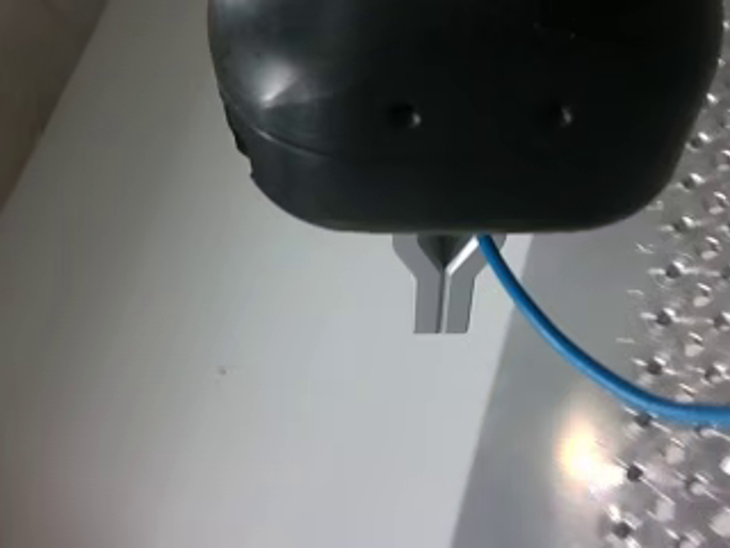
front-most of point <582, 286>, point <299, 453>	point <582, 286>
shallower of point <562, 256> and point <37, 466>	point <562, 256>
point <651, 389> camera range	0.252 m
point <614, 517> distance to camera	0.239 m
